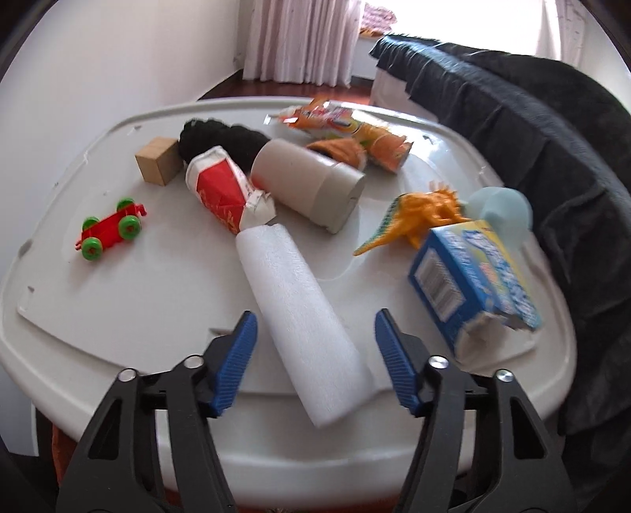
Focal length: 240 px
[request] In this photo, which way must the blue carton at (467, 280) travel vertically to reach the white foam roll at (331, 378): up or down?
[reply] down
[request] From the camera's view, to reach the blue carton at (467, 280), which way must the white foam roll travel horizontally?
[reply] right
[request] Please say whether the white foam roll is narrow enough for gripper fingers that open to 20 mm.
[reply] no
